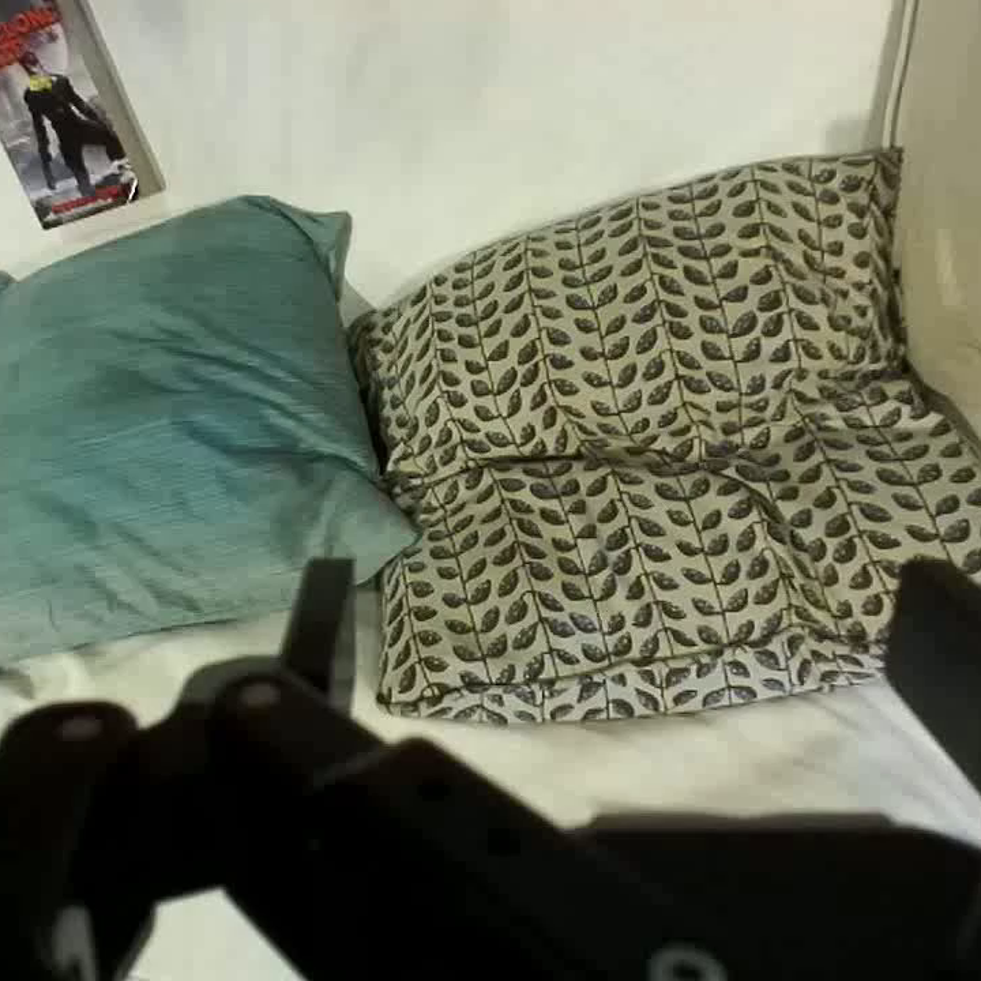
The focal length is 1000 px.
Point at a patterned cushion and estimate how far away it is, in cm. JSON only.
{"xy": [679, 468], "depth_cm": 72.1}
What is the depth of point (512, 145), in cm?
69.4
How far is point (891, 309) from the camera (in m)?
0.703
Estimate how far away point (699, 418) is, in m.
0.707
